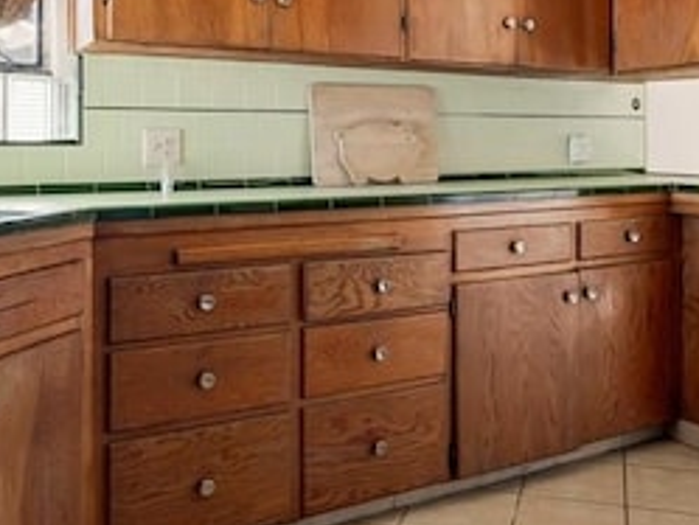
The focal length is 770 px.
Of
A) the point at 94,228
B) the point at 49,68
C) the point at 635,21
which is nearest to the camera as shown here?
the point at 94,228

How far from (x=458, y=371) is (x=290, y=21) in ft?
3.85

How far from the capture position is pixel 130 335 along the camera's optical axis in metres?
1.94

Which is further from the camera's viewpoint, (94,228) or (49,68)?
(49,68)

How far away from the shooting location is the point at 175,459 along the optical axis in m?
2.03

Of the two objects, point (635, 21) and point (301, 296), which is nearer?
point (301, 296)

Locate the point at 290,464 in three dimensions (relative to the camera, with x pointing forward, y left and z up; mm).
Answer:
(2189, 149, -522)

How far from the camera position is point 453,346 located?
7.81ft

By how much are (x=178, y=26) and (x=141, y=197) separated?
48 centimetres

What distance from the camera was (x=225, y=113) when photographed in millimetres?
2508

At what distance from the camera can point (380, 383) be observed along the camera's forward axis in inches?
89.7

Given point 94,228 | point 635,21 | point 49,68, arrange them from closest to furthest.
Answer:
point 94,228 < point 49,68 < point 635,21

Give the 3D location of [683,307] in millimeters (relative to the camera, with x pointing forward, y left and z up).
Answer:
(2761, -1203, -149)

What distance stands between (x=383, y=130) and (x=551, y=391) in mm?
1052

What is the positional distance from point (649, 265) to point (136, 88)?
6.02ft

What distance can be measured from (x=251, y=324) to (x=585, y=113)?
1879 mm

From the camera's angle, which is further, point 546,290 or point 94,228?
point 546,290

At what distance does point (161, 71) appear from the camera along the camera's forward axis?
7.86 ft

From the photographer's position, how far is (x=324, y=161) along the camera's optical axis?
2.67 metres

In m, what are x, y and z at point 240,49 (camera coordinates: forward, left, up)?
(2.21, 0.32, 0.63)

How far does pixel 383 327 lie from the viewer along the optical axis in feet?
7.40

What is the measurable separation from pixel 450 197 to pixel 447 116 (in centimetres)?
74

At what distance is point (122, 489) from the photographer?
1.99m
